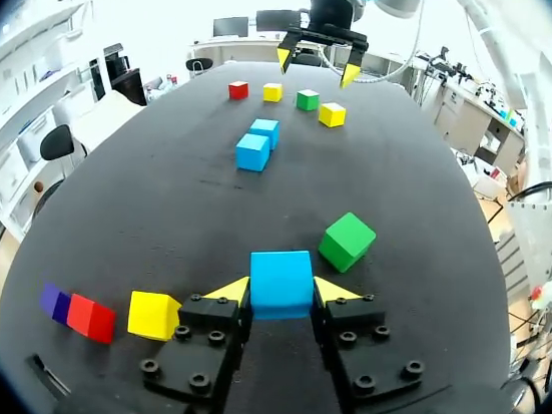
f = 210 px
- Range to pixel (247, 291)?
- Pixel (247, 291) has a depth from the camera of 94 millimeters.
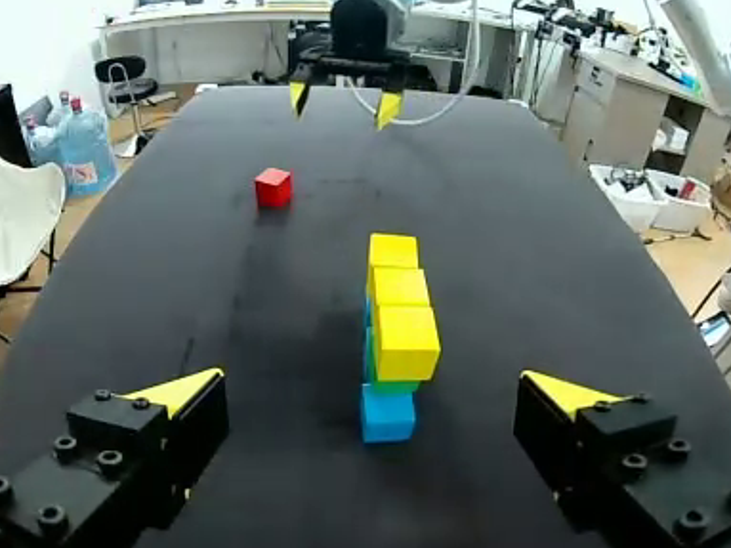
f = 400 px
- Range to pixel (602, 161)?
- Pixel (602, 161) has a depth from the camera of 1806 millimeters.
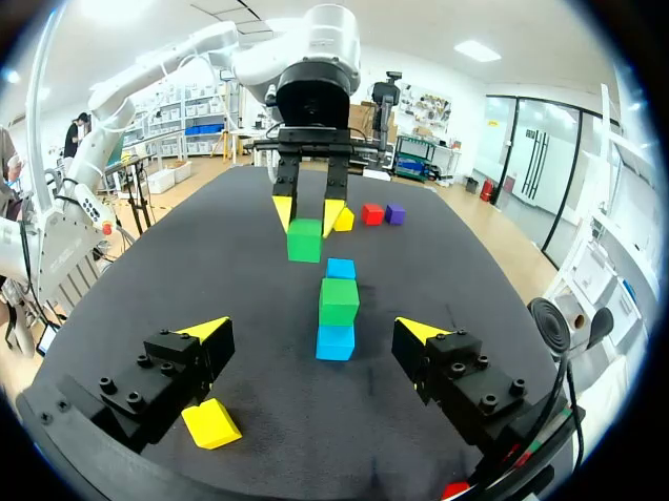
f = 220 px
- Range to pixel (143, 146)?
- Pixel (143, 146) has a depth from the camera of 859 millimeters.
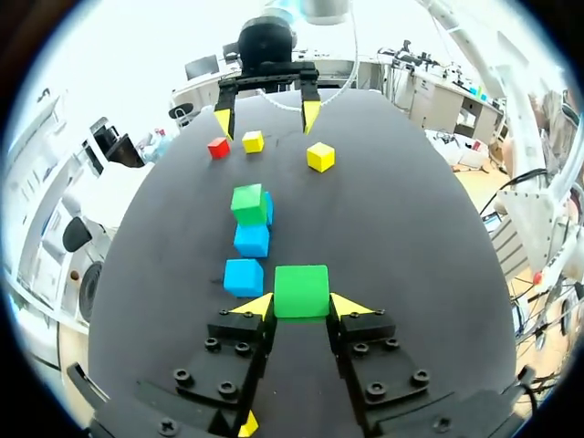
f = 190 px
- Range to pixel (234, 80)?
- Pixel (234, 80) has a depth from the camera of 195 millimeters.
